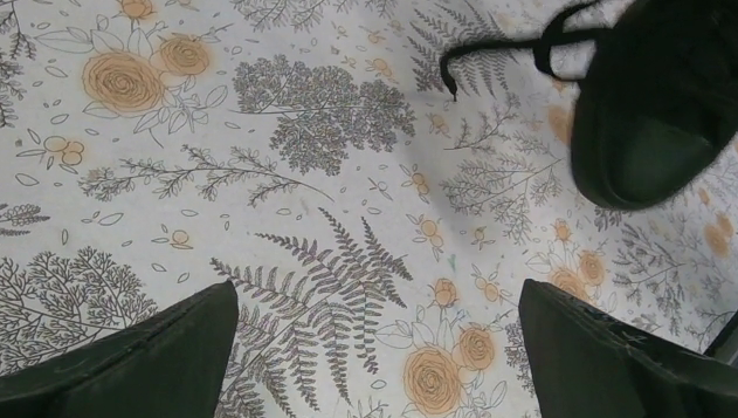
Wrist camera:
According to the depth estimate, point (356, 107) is 35 centimetres from the camera.
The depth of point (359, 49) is 38 centimetres.
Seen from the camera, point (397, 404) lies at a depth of 27 centimetres.
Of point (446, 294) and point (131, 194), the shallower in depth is point (131, 194).
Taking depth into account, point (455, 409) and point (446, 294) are 7 centimetres apart.
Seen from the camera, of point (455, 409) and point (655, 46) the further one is point (455, 409).
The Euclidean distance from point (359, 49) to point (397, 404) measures 25 centimetres.
